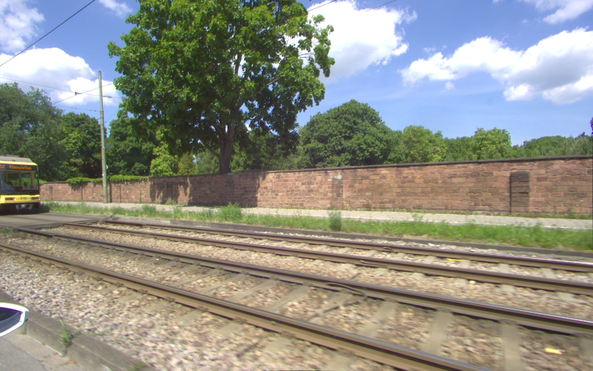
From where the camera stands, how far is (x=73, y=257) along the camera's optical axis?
6892 millimetres

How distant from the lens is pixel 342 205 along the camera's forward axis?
1491 cm

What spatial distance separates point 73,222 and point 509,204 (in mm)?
17529

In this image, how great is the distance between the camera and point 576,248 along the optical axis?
614 centimetres

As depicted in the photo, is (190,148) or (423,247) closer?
(423,247)

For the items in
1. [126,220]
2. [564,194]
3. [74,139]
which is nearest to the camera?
[564,194]

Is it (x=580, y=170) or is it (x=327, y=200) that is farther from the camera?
(x=327, y=200)

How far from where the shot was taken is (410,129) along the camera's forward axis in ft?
229

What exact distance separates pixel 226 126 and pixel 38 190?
11.5 meters

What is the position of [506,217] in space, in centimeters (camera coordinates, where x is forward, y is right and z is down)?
(1127, 778, 95)

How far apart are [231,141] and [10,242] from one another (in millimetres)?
12320

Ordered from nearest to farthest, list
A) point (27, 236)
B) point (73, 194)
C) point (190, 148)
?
point (27, 236)
point (190, 148)
point (73, 194)

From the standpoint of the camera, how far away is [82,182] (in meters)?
29.4

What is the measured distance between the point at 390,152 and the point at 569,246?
5244 cm

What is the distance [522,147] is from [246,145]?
57.8 metres

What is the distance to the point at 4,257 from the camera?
6.87 metres

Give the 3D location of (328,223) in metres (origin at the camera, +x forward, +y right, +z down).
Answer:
(9.61, 1.00, 0.98)

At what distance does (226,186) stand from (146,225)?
7274mm

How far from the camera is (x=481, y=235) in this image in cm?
722

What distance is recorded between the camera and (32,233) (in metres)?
10.6

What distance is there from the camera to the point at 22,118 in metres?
45.8

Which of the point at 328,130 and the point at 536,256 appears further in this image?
the point at 328,130

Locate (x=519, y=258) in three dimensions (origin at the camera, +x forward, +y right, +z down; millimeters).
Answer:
(6259, 4586, 1332)
